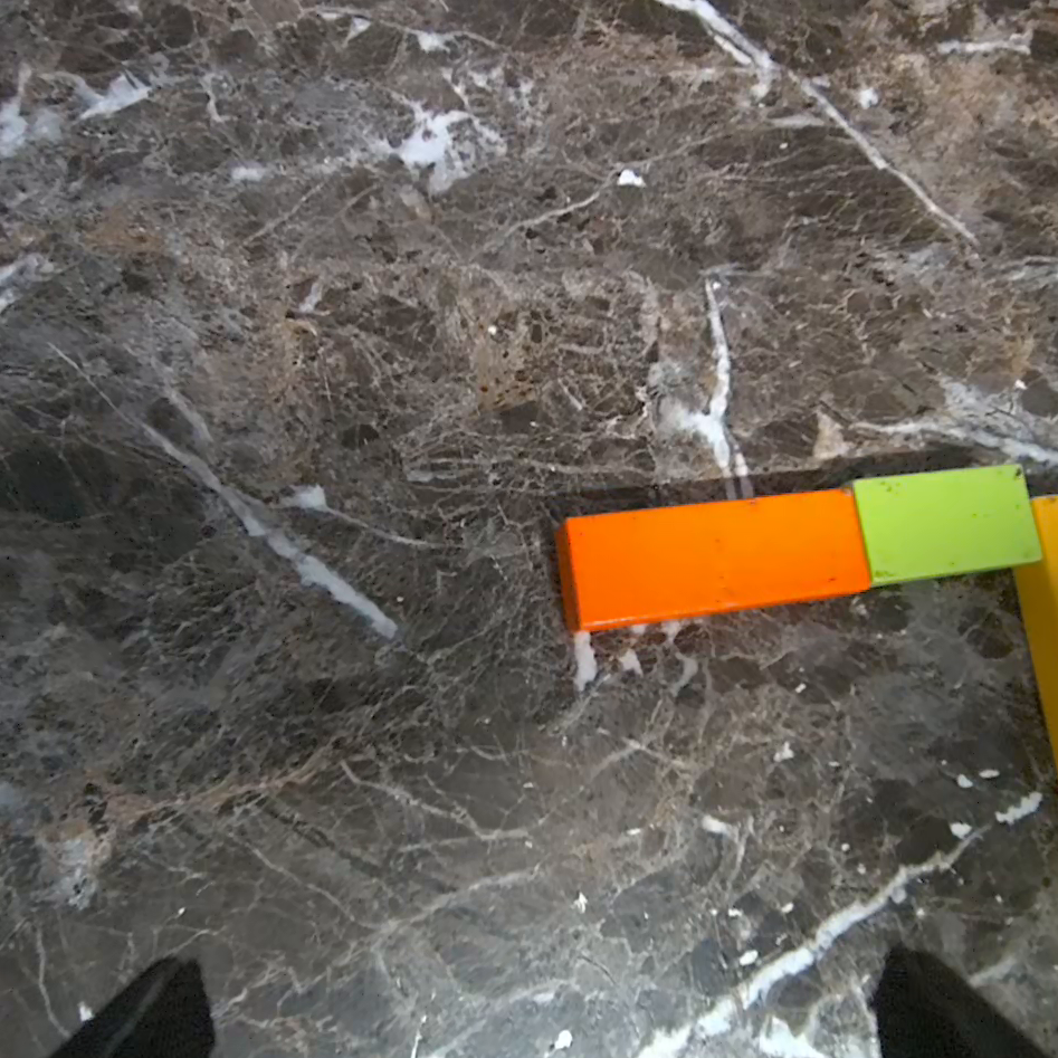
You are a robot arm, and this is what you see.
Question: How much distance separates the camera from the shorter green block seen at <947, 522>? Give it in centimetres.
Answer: 22.6 cm

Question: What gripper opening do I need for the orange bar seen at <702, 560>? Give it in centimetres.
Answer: 2.9 cm

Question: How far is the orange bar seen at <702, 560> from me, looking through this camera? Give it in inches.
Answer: 8.2 in

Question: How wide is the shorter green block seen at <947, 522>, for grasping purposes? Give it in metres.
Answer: 0.030 m

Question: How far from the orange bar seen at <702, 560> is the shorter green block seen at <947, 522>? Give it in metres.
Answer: 0.081 m

